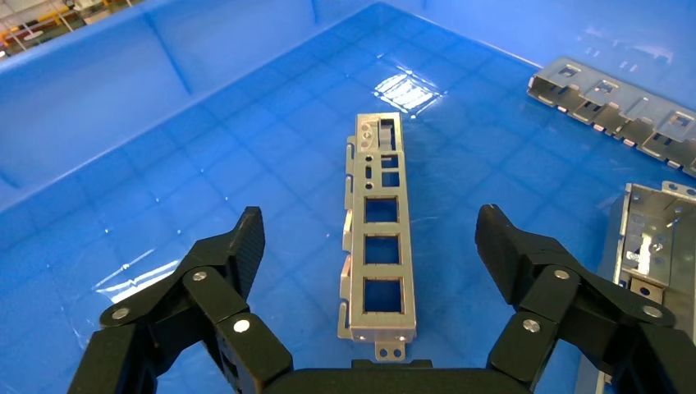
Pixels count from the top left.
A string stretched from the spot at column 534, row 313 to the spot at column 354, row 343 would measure 95 mm.
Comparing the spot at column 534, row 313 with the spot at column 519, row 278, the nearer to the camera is the spot at column 534, row 313.
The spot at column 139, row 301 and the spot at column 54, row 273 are 152 mm apart.
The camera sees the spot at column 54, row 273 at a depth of 203 mm.
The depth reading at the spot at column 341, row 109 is 253 mm.
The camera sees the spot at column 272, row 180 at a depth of 224 mm.
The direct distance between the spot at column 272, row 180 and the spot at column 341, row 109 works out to 73 mm.
